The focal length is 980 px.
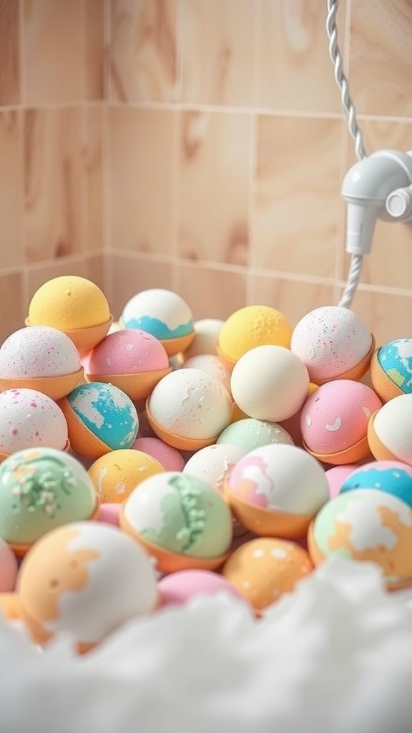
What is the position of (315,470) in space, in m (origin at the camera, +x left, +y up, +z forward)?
(-0.08, -0.08, 0.72)

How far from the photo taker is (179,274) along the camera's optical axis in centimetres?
153

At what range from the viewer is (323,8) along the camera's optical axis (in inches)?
50.0

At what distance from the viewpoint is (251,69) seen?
4.48ft

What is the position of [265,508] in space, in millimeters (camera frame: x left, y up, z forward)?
(-43, -103, 708)

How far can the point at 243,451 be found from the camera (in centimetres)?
84

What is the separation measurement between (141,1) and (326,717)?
1178mm

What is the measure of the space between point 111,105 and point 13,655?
114 cm

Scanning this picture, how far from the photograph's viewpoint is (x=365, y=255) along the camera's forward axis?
4.14ft

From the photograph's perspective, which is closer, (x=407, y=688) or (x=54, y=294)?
(x=407, y=688)

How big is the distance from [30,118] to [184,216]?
10.6 inches

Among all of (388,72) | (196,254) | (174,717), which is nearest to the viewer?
(174,717)

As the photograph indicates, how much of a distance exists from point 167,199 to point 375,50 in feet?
1.33

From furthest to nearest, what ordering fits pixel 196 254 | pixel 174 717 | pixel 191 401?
pixel 196 254, pixel 191 401, pixel 174 717

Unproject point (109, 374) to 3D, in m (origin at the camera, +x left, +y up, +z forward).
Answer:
(0.09, -0.01, 0.93)

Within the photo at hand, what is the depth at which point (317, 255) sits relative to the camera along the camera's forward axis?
1.38 meters

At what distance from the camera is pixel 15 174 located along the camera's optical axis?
4.63 ft

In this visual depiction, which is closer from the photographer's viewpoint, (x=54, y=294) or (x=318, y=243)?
(x=54, y=294)

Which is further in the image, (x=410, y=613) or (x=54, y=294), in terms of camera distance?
(x=54, y=294)

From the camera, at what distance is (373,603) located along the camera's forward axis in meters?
0.60

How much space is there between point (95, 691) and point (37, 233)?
1.04m

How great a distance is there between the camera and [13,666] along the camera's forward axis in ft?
1.73
